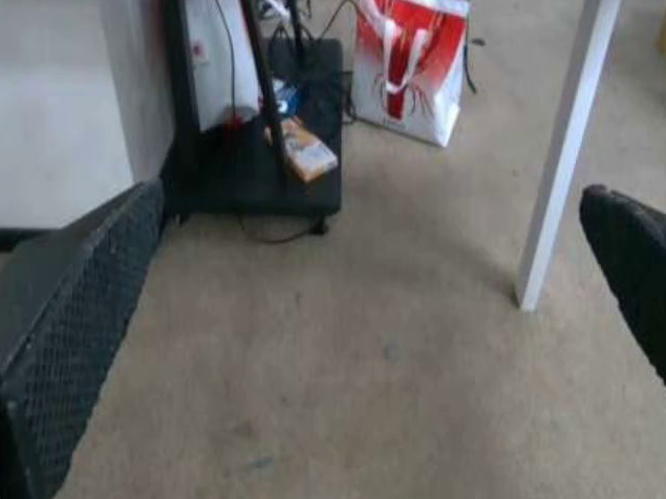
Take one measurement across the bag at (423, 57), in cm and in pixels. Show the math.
Physical span ≈ 28.1 cm
Edge pixels: (355, 52), (462, 61)
Span in the image = √((462 - 355)² + (61 - 52)²) = 107 px
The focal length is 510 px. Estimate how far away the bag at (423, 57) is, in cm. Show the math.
Distance = focal length × physical span / span in the image = 510 × 28.1 / 107 = 133.9 cm
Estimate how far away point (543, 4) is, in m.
2.072
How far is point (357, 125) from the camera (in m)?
1.426
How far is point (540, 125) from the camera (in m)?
1.454
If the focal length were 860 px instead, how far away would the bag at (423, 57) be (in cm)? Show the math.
Distance = focal length × physical span / span in the image = 860 × 28.1 / 107 = 225.9 cm
